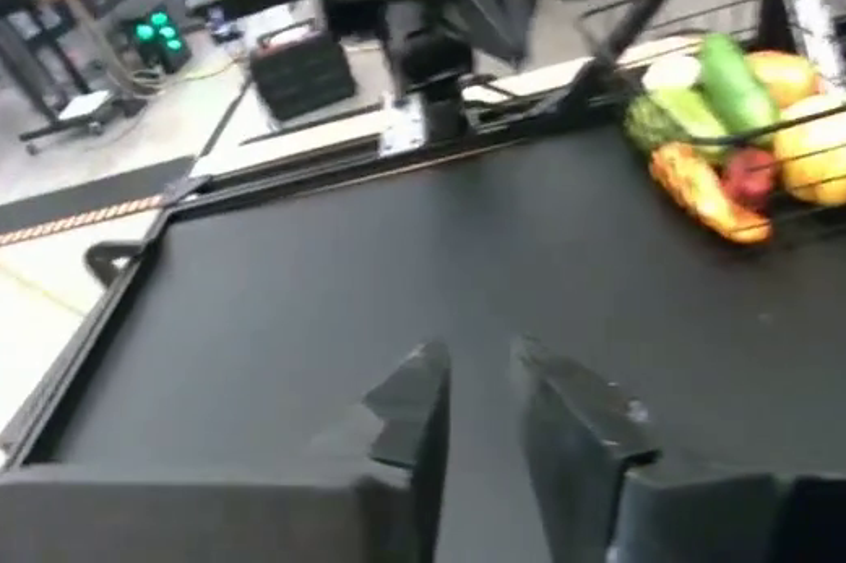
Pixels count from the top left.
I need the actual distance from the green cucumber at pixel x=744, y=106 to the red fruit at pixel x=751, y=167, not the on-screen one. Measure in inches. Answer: Straight line: 2.6 in.
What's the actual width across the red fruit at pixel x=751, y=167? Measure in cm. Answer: I'd say 3.8 cm.
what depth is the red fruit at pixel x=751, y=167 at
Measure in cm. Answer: I'd estimate 41.0 cm.
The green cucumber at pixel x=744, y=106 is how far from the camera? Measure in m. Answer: It's about 0.438 m away.
